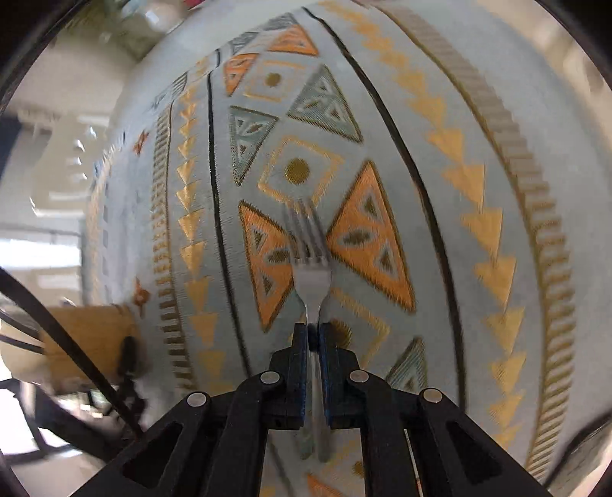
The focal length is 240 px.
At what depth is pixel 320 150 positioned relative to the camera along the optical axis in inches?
5.12

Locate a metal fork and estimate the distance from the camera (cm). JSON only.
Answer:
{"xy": [312, 268], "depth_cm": 12.8}

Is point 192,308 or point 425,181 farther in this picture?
point 192,308

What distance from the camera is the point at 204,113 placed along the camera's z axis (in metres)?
0.171

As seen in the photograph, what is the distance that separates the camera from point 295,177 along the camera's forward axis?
136 millimetres

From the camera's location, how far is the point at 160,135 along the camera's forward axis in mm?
197

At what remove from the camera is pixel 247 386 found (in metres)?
0.069

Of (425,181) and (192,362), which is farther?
(192,362)

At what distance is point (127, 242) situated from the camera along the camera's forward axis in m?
0.209

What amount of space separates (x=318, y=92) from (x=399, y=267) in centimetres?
13.1

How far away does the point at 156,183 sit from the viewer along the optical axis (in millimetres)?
190

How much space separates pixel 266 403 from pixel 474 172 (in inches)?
5.73

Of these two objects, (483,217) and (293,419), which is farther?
(483,217)

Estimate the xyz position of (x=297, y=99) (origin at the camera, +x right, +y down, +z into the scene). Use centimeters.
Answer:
(-0.7, -12.4, 13.7)

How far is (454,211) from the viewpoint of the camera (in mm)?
102

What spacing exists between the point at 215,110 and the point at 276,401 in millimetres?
225

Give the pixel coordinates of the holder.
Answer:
(88, 337)

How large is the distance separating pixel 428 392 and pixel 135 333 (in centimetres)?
26.5

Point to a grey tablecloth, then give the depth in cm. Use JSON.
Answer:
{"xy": [421, 115], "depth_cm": 10.6}

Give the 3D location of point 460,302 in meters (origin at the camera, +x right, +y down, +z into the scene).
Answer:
(0.078, 0.016, 0.101)
